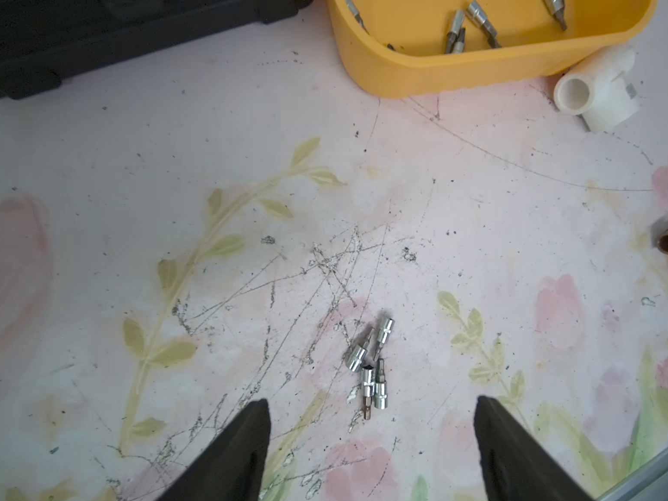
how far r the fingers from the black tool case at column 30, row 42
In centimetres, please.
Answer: Approximately 24.8 centimeters.
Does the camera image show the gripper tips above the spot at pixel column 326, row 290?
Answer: No.
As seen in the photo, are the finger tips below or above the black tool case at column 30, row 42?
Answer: Below.
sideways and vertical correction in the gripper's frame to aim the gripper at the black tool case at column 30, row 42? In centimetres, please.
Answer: Left by 18.3 centimeters / up by 11.2 centimeters.
